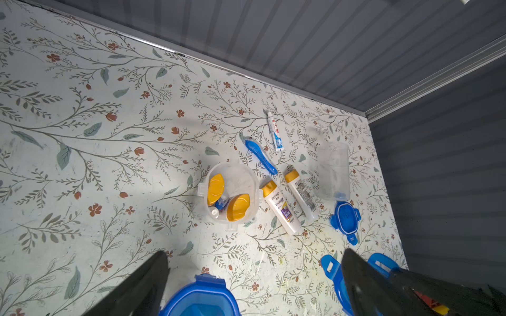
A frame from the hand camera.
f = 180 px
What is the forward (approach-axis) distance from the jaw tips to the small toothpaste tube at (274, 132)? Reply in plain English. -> The approach depth from the fingertips to the small toothpaste tube at (274, 132) is about 375 millimetres.
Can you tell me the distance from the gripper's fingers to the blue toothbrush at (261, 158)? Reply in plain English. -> From the fingertips, the distance to the blue toothbrush at (261, 158) comes to 328 millimetres.
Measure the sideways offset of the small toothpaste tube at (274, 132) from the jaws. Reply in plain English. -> Compared with the fingertips, the small toothpaste tube at (274, 132) sits off to the side by 59 millimetres to the right.
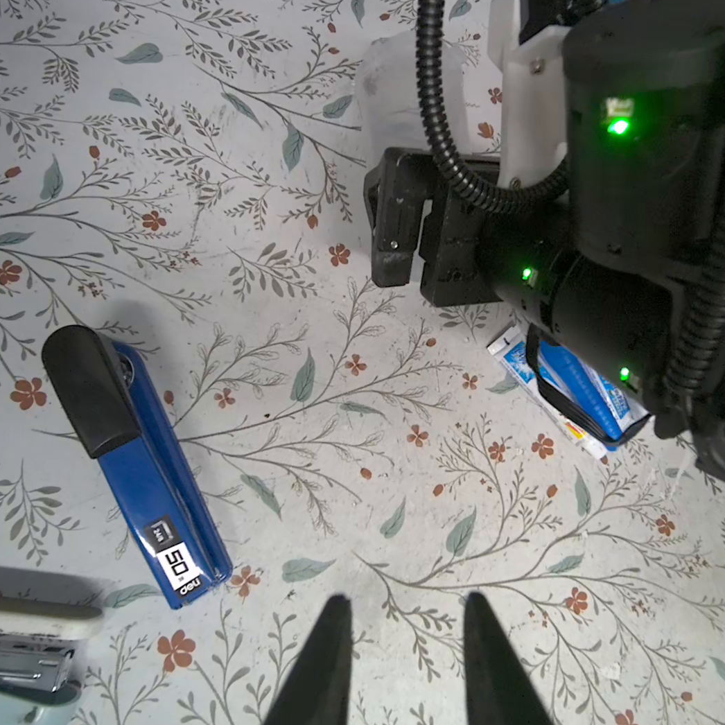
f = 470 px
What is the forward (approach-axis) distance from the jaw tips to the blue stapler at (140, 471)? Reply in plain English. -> The approach depth from the fingertips to the blue stapler at (140, 471) is about 121 millimetres.
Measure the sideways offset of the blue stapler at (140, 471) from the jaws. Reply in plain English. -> Compared with the fingertips, the blue stapler at (140, 471) sits off to the side by 130 millimetres to the left.
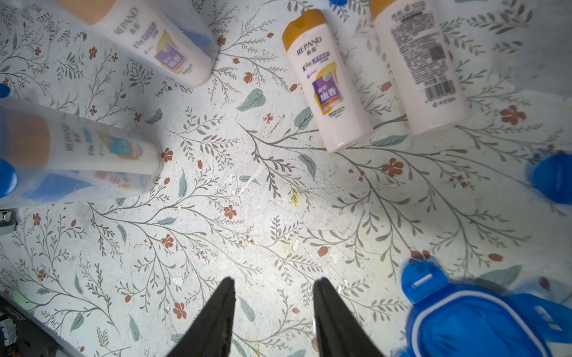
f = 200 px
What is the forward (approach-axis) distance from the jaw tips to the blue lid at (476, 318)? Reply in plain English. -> The approach depth from the fingertips to the blue lid at (476, 318) is about 30 millimetres.
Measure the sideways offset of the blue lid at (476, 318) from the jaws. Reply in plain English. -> Compared with the fingertips, the blue lid at (476, 318) sits off to the side by 152 millimetres to the right.
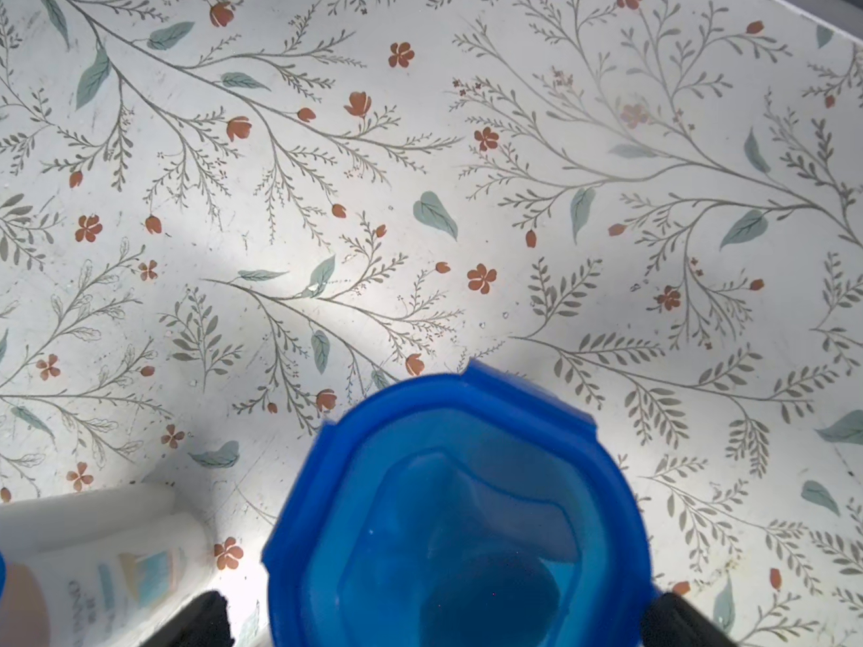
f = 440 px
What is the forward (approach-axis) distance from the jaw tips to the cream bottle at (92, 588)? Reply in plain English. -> The approach depth from the fingertips to the cream bottle at (92, 588) is about 44 millimetres.
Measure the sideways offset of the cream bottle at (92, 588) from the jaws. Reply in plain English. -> Compared with the fingertips, the cream bottle at (92, 588) sits off to the side by 126 millimetres to the left.
